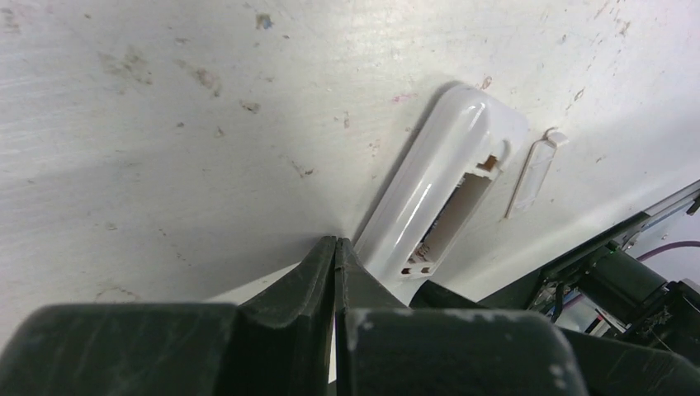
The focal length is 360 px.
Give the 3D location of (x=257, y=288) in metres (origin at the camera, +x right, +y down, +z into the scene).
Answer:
(-0.037, 0.035, 0.145)

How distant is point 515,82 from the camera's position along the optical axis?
5.98 inches

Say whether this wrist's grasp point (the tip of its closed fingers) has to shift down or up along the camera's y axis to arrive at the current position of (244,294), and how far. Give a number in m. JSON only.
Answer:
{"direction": "down", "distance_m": 0.020}

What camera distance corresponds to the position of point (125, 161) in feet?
0.30

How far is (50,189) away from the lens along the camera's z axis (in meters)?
0.09

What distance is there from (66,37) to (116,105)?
1.6cm

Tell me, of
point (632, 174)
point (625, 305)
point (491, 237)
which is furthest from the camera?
point (625, 305)

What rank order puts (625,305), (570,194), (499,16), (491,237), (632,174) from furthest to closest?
(625,305) > (632,174) > (570,194) > (491,237) > (499,16)

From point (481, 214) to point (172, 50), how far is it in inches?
6.96

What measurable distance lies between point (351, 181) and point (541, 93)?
104mm

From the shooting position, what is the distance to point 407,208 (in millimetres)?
141

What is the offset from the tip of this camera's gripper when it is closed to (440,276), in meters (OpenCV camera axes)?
(0.064, 0.030, 0.078)

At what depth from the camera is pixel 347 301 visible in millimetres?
81

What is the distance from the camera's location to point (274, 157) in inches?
4.44

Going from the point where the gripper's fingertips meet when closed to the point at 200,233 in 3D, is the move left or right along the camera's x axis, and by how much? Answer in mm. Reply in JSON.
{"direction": "left", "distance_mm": 43}

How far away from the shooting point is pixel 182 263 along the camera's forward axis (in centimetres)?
11.8

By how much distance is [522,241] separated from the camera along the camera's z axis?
0.27 meters

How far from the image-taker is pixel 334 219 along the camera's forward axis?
0.14 m

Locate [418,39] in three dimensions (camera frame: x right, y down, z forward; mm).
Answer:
(22, -52, 114)

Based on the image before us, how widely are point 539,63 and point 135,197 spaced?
163 millimetres

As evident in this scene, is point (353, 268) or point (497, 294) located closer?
point (353, 268)

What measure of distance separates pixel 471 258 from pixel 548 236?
0.10m

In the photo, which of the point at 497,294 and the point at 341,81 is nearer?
the point at 341,81

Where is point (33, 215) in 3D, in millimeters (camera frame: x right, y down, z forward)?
(-77, 3, 87)

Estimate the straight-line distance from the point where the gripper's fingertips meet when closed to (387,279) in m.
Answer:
0.03

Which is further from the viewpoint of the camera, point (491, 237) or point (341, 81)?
point (491, 237)

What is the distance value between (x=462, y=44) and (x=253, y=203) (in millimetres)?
91
